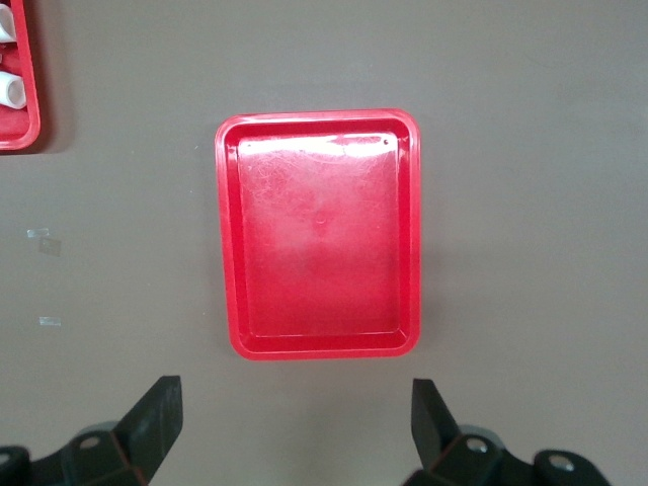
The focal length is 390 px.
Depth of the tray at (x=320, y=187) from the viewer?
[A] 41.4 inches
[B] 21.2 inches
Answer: [B]
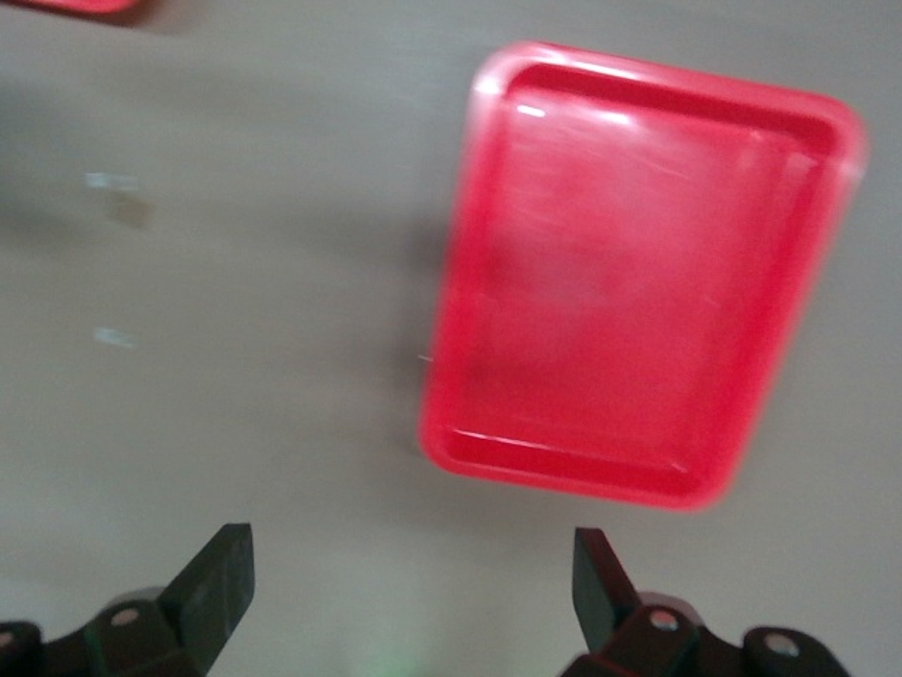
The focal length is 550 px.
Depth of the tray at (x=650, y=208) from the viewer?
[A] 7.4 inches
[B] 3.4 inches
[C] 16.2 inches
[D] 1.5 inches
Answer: [C]
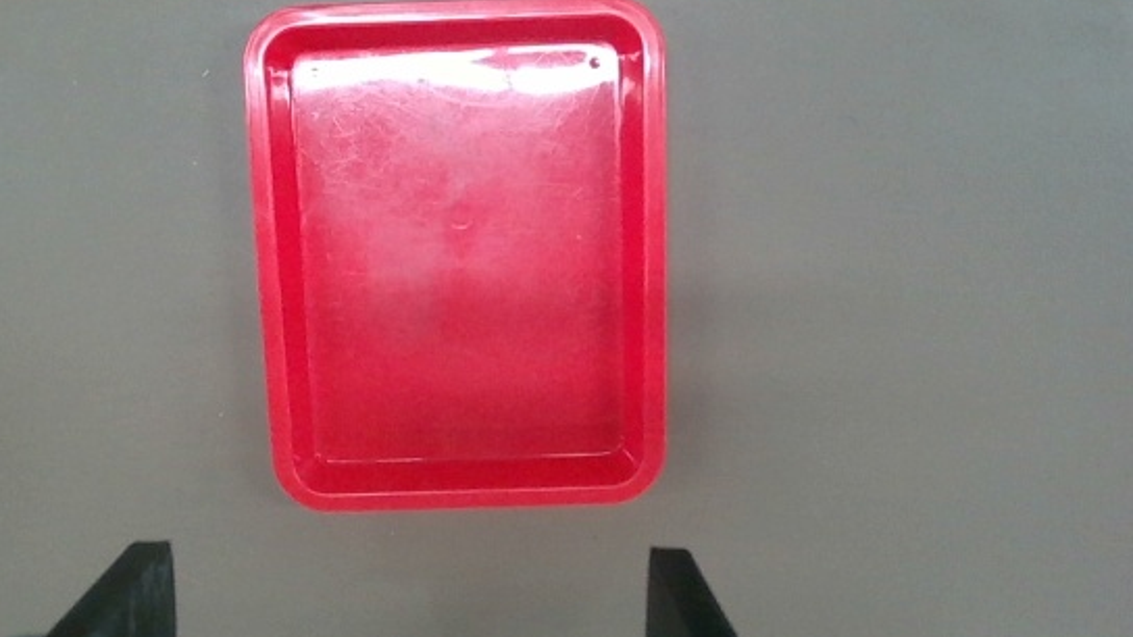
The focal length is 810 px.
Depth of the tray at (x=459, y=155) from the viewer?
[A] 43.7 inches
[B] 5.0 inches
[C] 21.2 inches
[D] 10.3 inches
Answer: [C]
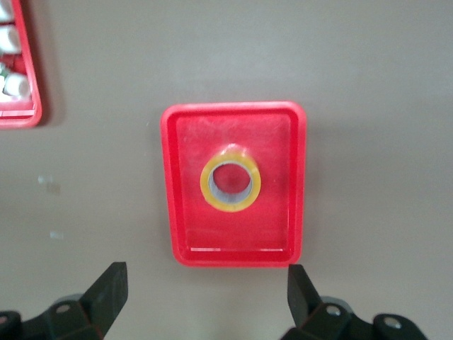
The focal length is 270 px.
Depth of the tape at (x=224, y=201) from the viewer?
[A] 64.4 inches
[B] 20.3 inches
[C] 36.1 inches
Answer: [B]
